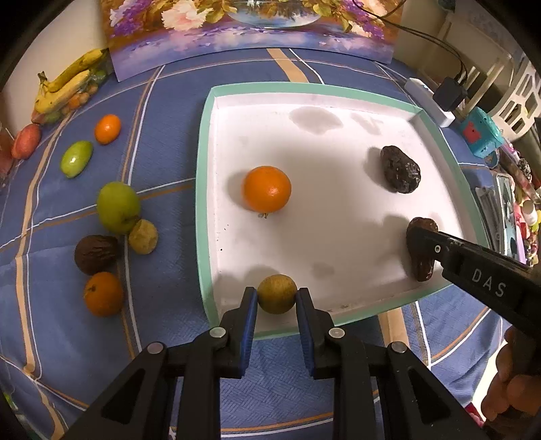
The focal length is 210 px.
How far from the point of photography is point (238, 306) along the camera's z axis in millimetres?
139

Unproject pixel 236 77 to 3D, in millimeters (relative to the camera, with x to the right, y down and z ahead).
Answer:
(-50, -216, 216)

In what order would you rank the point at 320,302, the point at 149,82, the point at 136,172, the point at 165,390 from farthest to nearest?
the point at 149,82
the point at 136,172
the point at 320,302
the point at 165,390

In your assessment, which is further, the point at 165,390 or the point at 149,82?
the point at 149,82

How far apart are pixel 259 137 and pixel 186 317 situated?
17.0cm

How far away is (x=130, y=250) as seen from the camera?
144 mm

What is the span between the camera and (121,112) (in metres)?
0.190

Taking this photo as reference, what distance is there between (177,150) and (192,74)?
0.541ft

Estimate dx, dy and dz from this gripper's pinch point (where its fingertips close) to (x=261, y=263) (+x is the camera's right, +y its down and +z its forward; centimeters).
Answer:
(-0.9, -1.7, 1.9)

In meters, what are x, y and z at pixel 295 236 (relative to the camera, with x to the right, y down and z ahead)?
(0.017, -0.001, 0.157)

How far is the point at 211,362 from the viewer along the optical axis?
0.198 feet

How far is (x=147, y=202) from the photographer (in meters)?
0.158

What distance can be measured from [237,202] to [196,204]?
40 mm

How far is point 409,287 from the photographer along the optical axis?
0.500 feet

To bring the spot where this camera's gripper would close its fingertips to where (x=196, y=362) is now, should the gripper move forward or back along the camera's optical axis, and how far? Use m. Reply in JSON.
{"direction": "back", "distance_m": 0.071}

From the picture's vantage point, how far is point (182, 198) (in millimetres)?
162

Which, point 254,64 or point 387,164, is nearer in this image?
point 387,164

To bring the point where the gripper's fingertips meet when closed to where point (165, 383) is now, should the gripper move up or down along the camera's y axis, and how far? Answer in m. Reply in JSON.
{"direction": "down", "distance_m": 0.018}

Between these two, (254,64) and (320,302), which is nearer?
(320,302)

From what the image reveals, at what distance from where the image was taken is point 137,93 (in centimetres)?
20.5

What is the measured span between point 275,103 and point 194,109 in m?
0.094

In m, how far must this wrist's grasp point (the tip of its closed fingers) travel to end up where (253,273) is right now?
0.023

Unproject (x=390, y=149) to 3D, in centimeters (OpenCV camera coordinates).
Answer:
(11.8, -8.9, 17.3)

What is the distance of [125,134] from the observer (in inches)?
7.07

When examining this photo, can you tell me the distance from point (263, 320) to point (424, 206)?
0.650 ft

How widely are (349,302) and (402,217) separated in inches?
3.90

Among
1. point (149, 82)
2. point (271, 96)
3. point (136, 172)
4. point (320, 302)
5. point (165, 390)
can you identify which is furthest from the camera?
point (149, 82)
